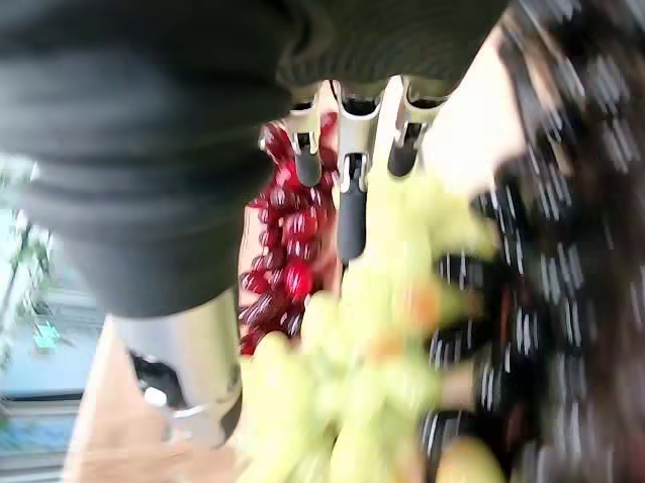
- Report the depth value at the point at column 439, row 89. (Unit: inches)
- Approximately 4in
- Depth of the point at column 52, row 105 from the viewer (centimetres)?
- Approximately 4cm
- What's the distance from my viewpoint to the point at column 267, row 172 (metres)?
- Approximately 0.06m
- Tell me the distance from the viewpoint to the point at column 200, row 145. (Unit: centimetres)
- Approximately 5cm
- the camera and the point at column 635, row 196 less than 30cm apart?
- Yes
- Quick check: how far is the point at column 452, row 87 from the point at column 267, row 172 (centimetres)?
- Approximately 7cm
